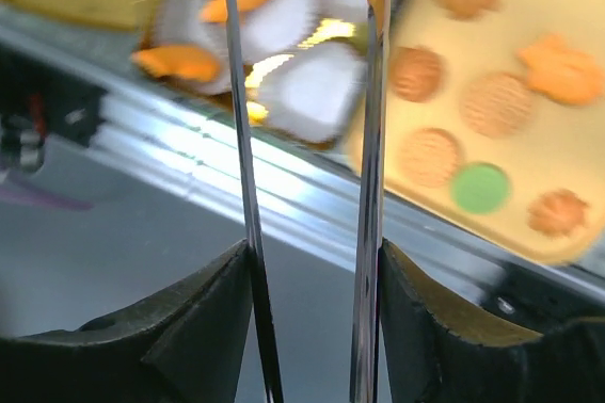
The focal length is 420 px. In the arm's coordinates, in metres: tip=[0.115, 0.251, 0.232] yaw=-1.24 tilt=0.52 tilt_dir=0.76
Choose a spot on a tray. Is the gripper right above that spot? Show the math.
Tray: at (598, 150)
Where the gripper would land: (387, 118)
Gap right in the picture ≈ 0.163 m
Gap up in the picture ≈ -0.018 m
Picture right, in the arm's axes = (cos(yaw), sin(yaw)) = (cos(-1.24), sin(-1.24)) = (0.325, -0.946)
Picture up, in the arm's axes = (-sin(yaw), cos(yaw)) = (0.946, 0.325)
Move = gap right * picture right + gap up * picture up = 0.163 * (0.325, -0.946) + (-0.018) * (0.946, 0.325) = (0.036, -0.160) m
New position = tip + move = (0.115, 0.251) + (0.036, -0.160) = (0.151, 0.091) m
Length of the move = sqrt(0.036^2 + (-0.160)^2) = 0.164 m
Lined up (within 0.02 m)? 0.164 >= 0.02, so no
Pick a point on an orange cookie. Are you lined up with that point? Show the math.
Orange cookie: at (430, 159)
Where the gripper would land: (387, 118)
Gap right in the picture ≈ 0.037 m
Gap up in the picture ≈ -0.031 m
Picture right, in the arm's axes = (cos(yaw), sin(yaw)) = (cos(-1.24), sin(-1.24)) = (0.325, -0.946)
Picture up, in the arm's axes = (-sin(yaw), cos(yaw)) = (0.946, 0.325)
Move = gap right * picture right + gap up * picture up = 0.037 * (0.325, -0.946) + (-0.031) * (0.946, 0.325) = (-0.017, -0.045) m
New position = tip + move = (0.115, 0.251) + (-0.017, -0.045) = (0.098, 0.206) m
Length of the move = sqrt((-0.017)^2 + (-0.045)^2) = 0.048 m
Lined up (within 0.02 m)? 0.048 >= 0.02, so no
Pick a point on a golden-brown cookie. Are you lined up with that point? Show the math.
Golden-brown cookie: at (558, 212)
Where the gripper would land: (387, 118)
Gap right in the picture ≈ 0.143 m
Gap up in the picture ≈ -0.070 m
Picture right, in the arm's axes = (cos(yaw), sin(yaw)) = (cos(-1.24), sin(-1.24)) = (0.325, -0.946)
Picture up, in the arm's axes = (-sin(yaw), cos(yaw)) = (0.946, 0.325)
Move = gap right * picture right + gap up * picture up = 0.143 * (0.325, -0.946) + (-0.070) * (0.946, 0.325) = (-0.020, -0.158) m
New position = tip + move = (0.115, 0.251) + (-0.020, -0.158) = (0.095, 0.093) m
Length of the move = sqrt((-0.020)^2 + (-0.158)^2) = 0.159 m
Lined up (within 0.02 m)? 0.159 >= 0.02, so no
